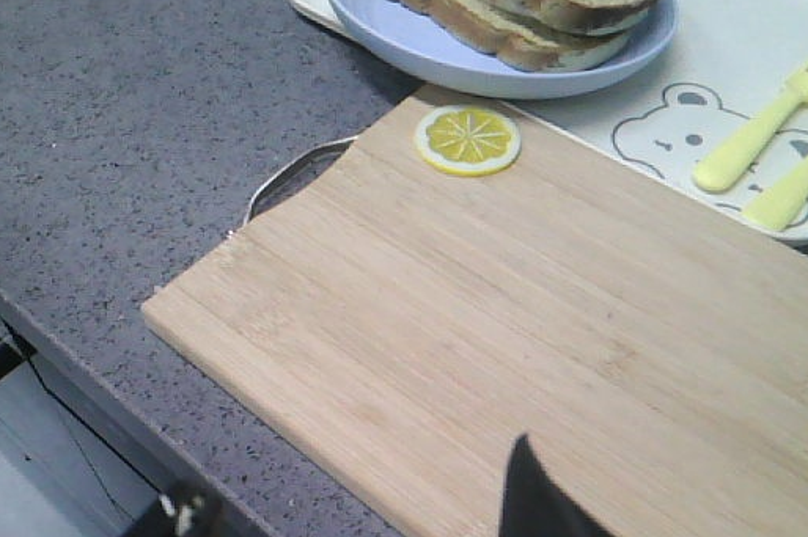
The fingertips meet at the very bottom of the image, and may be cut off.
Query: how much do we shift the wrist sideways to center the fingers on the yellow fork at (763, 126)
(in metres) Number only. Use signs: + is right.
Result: 0.238
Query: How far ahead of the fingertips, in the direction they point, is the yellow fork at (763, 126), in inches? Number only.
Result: 14.4
